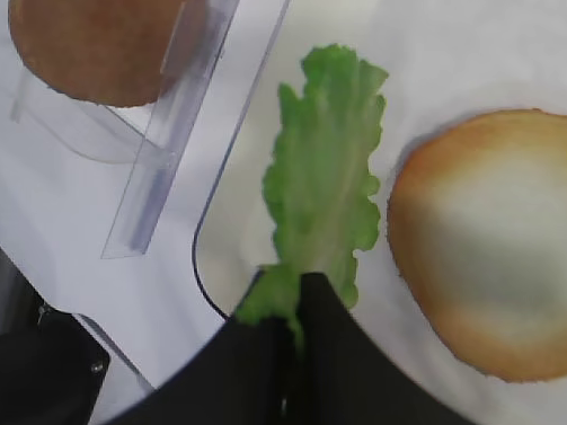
Which lies at the greater depth: the spot at <280, 311> or the spot at <369, 301>?
=> The spot at <369, 301>
what depth is the spot at <548, 88> at
Give it in inches.
=> Roughly 7.9 in
Do you think the spot at <510, 117> or the spot at <203, 196> is closer to the camera?
=> The spot at <510, 117>
Any idea how far the spot at <510, 117> is from the spot at <280, 311> in inches?
=> Roughly 5.3 in
Checking: how far is the spot at <501, 95> from my camera right now in inches?
=> Roughly 8.2 in
Estimate depth: the spot at <444, 388>. Give it in inches.
=> Roughly 9.2 in
